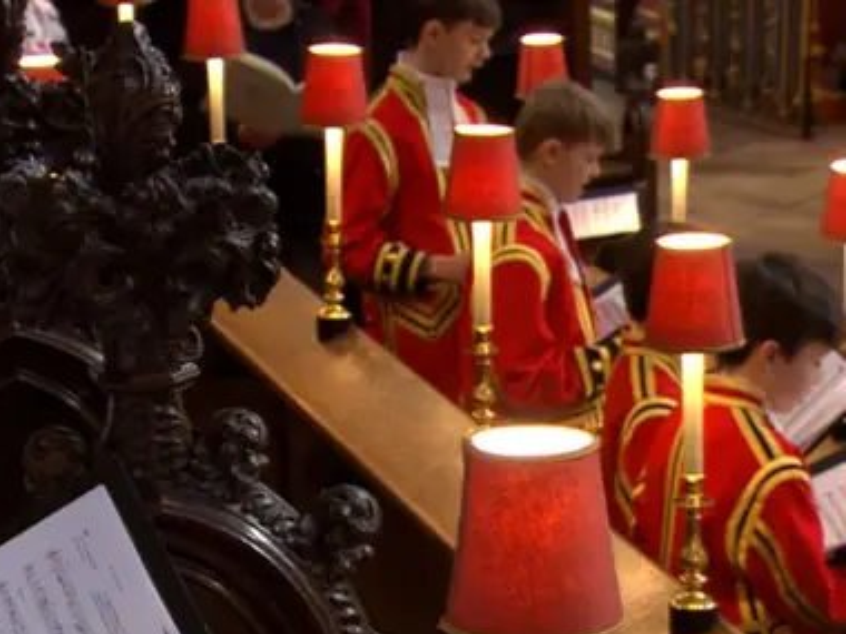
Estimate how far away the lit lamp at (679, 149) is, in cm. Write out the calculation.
Opposite edges: (681, 84), (681, 222)
Real size ≈ 27.7 cm
Size in the image = 222 − 84 = 138 px
Focal length ≈ 2010 px
Depth = focal length × real size / size in the image = 2010 × 27.7 / 138 = 403.5 cm
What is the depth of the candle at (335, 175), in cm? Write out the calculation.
Opposite edges: (334, 127), (334, 224)
Real size ≈ 17.6 cm
Size in the image = 224 − 127 = 97 px
Depth = focal length × real size / size in the image = 2010 × 17.6 / 97 = 364.7 cm
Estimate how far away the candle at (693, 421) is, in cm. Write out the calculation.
Opposite edges: (693, 353), (693, 475)
Real size ≈ 15.4 cm
Size in the image = 475 − 353 = 122 px
Depth = focal length × real size / size in the image = 2010 × 15.4 / 122 = 253.7 cm
